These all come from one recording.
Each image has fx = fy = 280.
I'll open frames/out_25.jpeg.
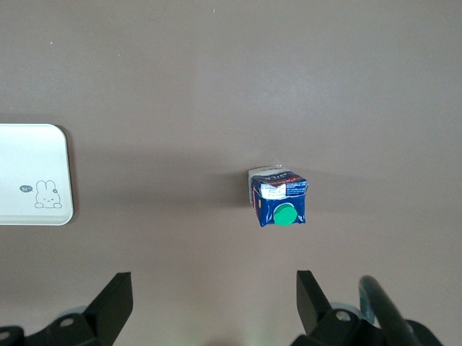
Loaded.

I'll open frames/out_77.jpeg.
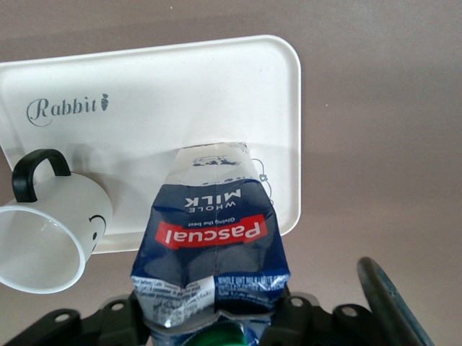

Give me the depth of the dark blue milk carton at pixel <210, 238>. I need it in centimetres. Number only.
14

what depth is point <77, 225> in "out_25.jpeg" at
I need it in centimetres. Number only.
62

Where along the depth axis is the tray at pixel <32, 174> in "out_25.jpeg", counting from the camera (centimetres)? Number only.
59

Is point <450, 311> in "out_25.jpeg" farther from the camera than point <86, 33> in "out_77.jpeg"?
yes

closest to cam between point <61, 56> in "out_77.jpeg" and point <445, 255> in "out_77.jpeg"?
point <61, 56> in "out_77.jpeg"

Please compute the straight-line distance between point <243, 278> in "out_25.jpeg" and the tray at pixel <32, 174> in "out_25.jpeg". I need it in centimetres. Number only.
51

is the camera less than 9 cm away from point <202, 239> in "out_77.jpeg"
no

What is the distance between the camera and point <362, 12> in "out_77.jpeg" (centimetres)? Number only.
25

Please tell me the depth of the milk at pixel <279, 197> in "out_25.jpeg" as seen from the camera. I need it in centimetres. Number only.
39

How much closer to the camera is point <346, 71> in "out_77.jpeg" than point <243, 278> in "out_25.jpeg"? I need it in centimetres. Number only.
36

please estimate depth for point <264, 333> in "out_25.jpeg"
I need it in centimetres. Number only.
66

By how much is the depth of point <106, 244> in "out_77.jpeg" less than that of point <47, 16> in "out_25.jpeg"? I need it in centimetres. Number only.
20

